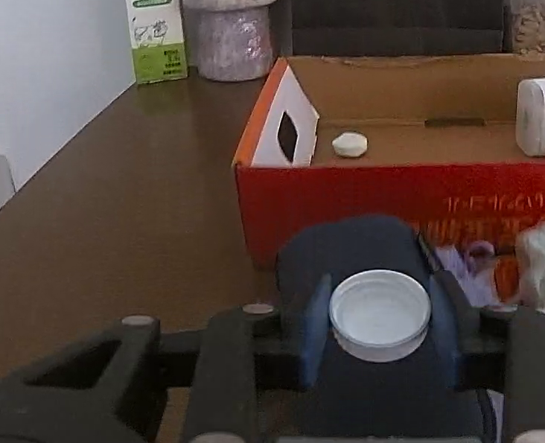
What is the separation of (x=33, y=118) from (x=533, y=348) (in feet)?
3.17

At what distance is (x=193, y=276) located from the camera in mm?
353

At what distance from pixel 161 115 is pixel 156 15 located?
0.16 meters

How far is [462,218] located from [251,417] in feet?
0.86

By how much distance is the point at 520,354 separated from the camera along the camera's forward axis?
3.18 inches

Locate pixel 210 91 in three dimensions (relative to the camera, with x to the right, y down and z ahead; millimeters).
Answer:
(-79, -158, 672)

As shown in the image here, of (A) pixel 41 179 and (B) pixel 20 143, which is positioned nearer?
(A) pixel 41 179

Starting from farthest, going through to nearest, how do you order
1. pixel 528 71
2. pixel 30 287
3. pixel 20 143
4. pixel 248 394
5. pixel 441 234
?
pixel 20 143, pixel 528 71, pixel 30 287, pixel 441 234, pixel 248 394

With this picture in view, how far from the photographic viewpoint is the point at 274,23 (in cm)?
69.3

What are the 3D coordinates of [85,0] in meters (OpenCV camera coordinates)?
(-0.303, -0.327, 0.781)

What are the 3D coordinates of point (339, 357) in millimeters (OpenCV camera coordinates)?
(25, 54, 217)

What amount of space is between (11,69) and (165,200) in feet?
2.01

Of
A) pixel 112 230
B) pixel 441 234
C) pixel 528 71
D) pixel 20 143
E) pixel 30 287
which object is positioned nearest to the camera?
pixel 441 234

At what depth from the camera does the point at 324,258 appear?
259mm

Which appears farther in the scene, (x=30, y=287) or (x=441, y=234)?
(x=30, y=287)

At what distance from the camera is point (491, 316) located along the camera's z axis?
9.9cm

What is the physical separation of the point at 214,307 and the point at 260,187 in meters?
0.08

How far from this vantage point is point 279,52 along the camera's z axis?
0.72m

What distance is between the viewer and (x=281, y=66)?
486mm

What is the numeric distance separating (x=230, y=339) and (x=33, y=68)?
90.5 cm

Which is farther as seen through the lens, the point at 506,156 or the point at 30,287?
the point at 506,156

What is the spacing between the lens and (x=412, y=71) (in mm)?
488

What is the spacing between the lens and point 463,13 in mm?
589
